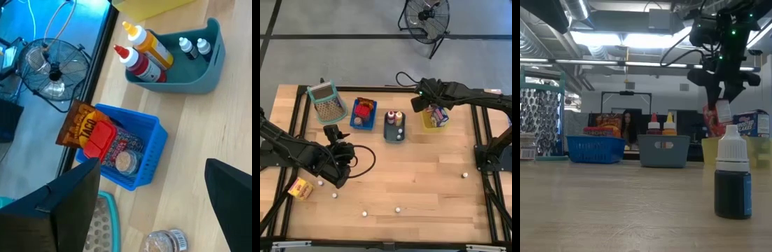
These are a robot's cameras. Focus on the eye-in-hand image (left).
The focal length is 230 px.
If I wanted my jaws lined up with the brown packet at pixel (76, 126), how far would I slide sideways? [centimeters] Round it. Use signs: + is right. -10
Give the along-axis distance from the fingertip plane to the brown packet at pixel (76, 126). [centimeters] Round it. 25
